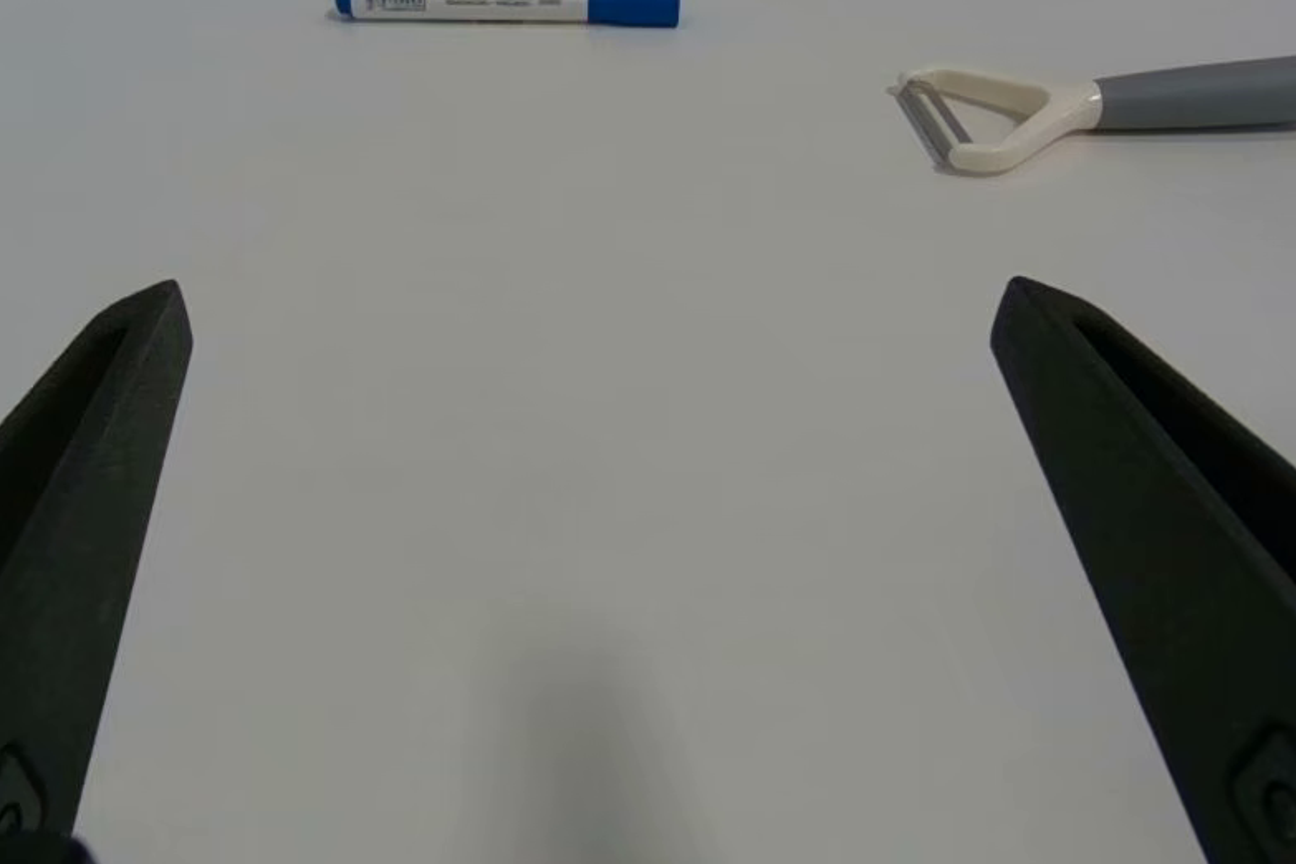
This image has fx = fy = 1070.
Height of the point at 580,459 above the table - 0.0 in.
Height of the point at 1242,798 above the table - 4.3 in.
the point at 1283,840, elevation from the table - 4.3 in.
